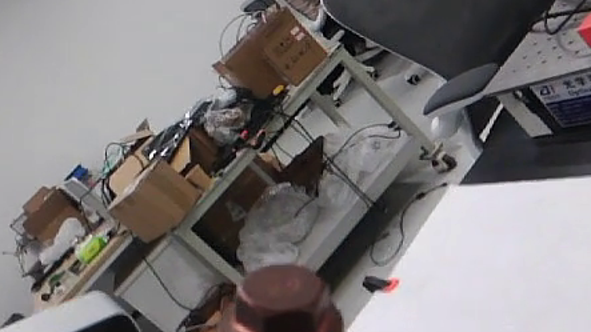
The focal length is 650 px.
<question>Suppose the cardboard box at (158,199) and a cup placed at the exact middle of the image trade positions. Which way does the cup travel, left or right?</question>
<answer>Left</answer>
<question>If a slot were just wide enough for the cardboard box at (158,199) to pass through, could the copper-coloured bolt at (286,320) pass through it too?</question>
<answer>Yes</answer>
